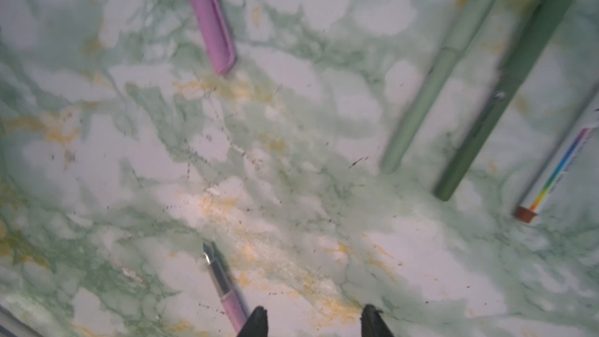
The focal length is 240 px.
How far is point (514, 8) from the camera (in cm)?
15.0
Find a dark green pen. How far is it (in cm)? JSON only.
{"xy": [555, 0], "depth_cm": 13.8}
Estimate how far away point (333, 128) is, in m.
0.17
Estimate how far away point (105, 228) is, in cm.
19.6
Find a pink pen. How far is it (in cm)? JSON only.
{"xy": [214, 31], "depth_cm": 15.8}
